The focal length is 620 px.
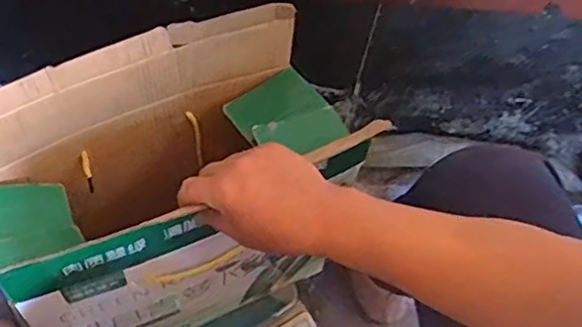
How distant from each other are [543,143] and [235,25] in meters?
0.63

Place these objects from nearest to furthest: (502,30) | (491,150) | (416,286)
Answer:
(416,286), (491,150), (502,30)

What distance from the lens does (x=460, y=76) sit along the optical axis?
3.067 feet

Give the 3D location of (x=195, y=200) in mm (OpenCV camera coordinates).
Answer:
(-72, 28, 463)

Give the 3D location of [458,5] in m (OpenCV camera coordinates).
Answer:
(0.199, -0.193, 0.814)

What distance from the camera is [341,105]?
0.99 m

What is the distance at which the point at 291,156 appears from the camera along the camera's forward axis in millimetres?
477

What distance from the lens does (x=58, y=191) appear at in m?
0.58

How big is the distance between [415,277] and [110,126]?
34.0 centimetres

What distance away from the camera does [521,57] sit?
904 mm

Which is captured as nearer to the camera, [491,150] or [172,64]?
[491,150]

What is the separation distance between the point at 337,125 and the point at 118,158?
23.3cm

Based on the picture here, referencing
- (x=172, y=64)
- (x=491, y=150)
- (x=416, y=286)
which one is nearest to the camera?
(x=416, y=286)

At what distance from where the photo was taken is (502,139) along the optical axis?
1032 millimetres

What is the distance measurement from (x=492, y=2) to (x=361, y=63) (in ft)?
0.60

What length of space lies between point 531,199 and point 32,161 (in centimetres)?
43.8

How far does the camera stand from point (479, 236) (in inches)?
17.01

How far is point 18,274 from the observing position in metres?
0.46

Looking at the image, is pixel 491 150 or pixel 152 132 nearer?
pixel 491 150

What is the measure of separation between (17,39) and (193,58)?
1.462ft

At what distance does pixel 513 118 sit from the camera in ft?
3.28

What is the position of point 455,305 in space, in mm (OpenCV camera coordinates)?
(105, 94, 429)

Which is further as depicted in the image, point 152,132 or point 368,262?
point 152,132
